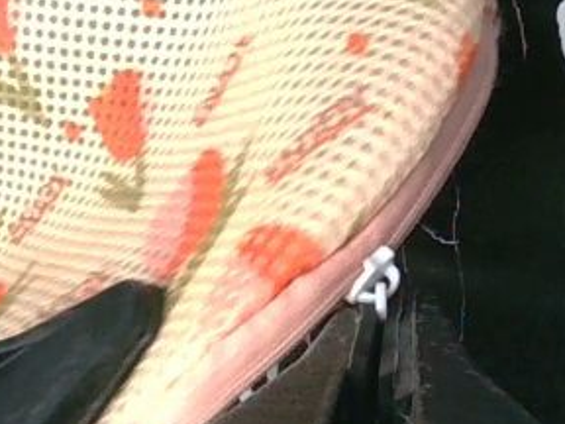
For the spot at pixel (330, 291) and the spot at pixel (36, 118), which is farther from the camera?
spot at pixel (36, 118)
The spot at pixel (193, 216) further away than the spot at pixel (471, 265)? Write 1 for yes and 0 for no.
0
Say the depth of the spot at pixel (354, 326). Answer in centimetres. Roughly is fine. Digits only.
12
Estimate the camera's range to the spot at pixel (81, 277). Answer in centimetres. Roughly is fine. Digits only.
20
